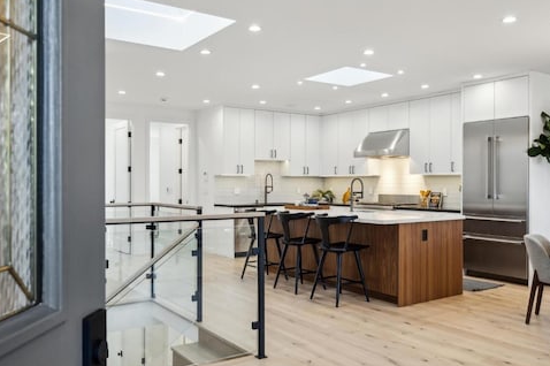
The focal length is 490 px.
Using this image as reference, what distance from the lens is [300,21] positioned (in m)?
4.33

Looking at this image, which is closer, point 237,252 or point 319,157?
point 237,252

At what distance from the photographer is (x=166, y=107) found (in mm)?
9084

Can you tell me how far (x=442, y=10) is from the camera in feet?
13.3

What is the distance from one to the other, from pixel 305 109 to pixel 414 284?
4928mm

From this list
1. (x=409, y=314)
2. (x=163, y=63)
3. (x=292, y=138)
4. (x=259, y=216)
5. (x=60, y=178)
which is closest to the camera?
(x=60, y=178)

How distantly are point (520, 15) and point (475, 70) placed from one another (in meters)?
2.00

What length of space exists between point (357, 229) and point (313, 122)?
4595 mm

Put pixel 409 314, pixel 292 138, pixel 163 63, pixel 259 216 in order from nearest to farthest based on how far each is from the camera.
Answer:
pixel 259 216
pixel 409 314
pixel 163 63
pixel 292 138

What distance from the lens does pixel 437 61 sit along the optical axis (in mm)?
5680

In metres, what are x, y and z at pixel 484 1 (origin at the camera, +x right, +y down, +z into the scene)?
(1.63, -1.41, 3.86)

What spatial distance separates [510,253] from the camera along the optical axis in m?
6.30

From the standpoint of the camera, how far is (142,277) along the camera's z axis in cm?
384

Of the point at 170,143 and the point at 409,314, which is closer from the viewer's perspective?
the point at 409,314

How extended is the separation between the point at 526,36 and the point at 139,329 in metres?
4.47

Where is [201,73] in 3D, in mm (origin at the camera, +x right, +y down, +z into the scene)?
(-930, -1396, 6268)

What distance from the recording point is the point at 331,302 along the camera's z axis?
513 centimetres

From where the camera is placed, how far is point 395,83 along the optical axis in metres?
6.89

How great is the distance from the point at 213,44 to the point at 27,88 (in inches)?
183

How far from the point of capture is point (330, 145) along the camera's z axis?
9.61 metres

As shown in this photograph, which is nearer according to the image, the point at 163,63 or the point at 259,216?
the point at 259,216

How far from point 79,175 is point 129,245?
134 inches

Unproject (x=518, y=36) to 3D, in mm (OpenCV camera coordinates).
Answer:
(2322, -1398, 4729)
